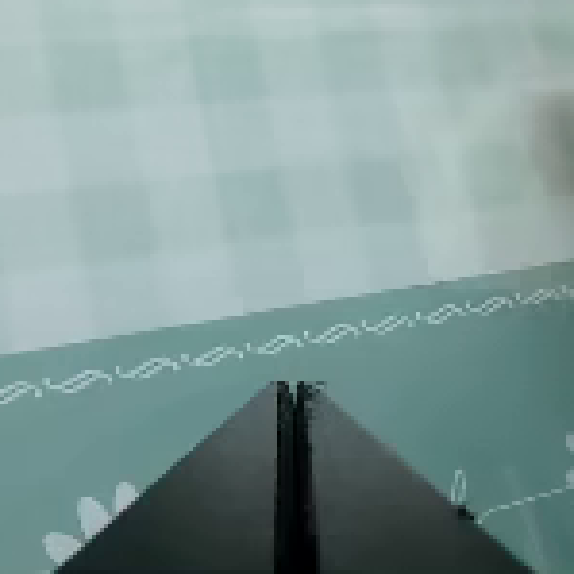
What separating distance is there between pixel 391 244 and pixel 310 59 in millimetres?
114

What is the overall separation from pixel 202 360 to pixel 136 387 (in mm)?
36

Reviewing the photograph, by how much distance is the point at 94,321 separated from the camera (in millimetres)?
455

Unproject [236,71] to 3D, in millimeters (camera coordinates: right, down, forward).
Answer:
(-27, -118, 504)

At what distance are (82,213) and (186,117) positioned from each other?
0.253 feet

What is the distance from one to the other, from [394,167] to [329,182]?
0.04 meters

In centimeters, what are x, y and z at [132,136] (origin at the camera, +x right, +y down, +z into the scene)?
(-7.9, -7.7, 47.7)

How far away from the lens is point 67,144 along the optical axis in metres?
0.47

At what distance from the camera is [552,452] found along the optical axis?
0.53 metres

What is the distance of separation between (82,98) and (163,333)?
12.7cm

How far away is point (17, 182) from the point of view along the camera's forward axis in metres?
0.45

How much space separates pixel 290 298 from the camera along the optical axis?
492mm

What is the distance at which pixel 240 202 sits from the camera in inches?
19.37

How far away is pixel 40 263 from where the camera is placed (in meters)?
0.45

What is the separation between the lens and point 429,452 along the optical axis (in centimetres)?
50.5

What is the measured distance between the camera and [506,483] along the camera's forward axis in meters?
0.52

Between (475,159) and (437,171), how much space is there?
28 mm

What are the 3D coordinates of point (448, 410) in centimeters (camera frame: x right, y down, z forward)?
(9.0, 6.9, 51.4)
